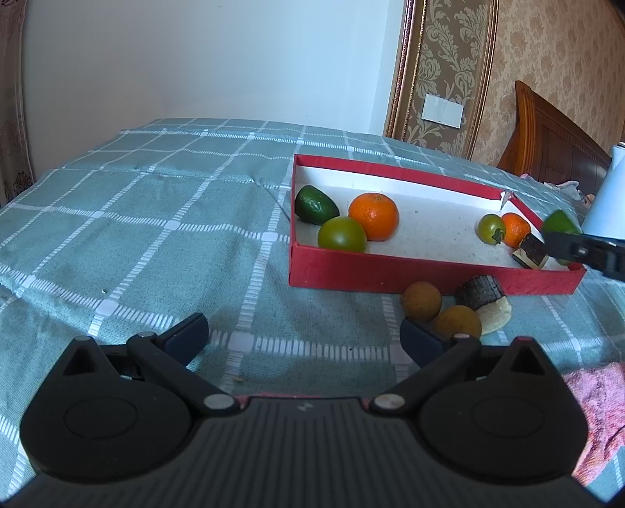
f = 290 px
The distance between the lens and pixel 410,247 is 25 centimeters.
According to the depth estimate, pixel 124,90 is 66 centimeters from the camera.
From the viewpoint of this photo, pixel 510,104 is 91 centimeters away.
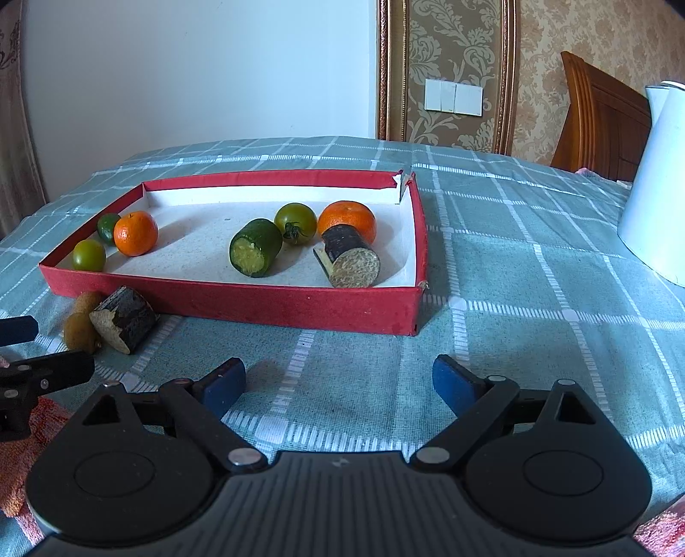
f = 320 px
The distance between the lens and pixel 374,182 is 31 centimeters.
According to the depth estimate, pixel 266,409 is 14 centimeters from the camera.
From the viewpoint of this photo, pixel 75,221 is 34 centimeters away.
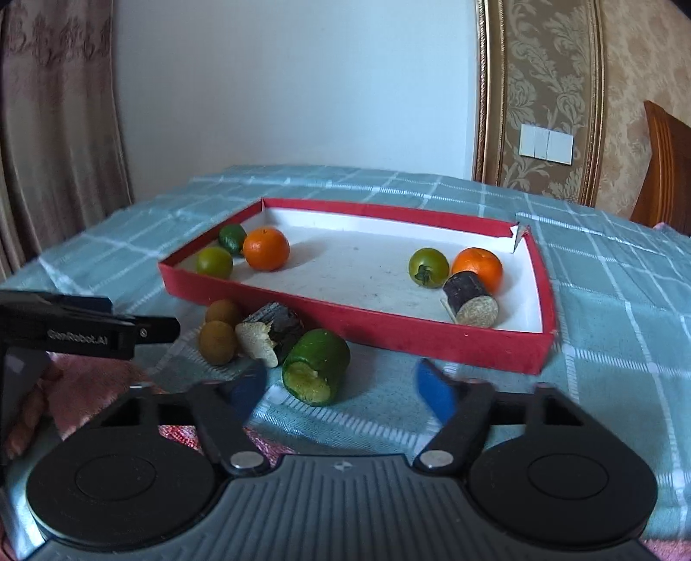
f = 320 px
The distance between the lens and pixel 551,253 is 33 centimeters.
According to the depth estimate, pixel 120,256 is 36 centimeters from the camera.
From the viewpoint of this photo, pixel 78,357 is 17 centimeters away.
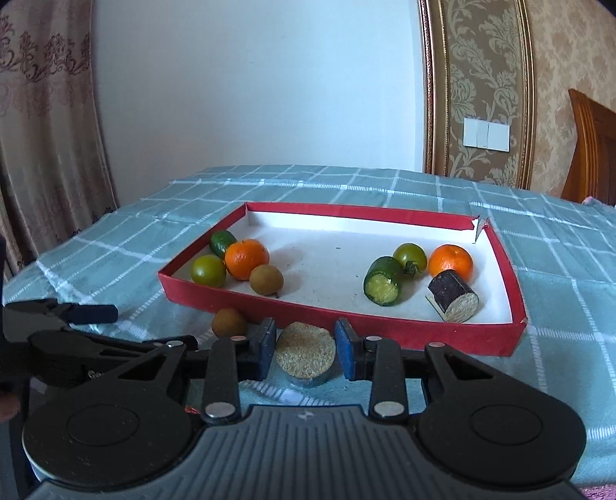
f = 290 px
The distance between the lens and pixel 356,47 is 72 centimeters.
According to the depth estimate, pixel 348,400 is 17 centimeters from the camera.
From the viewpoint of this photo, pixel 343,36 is 70 centimeters away.
